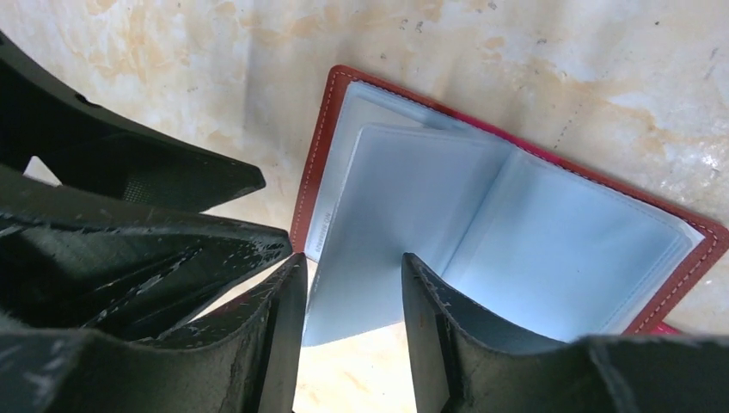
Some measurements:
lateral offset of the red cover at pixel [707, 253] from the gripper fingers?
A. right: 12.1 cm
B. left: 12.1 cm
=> A
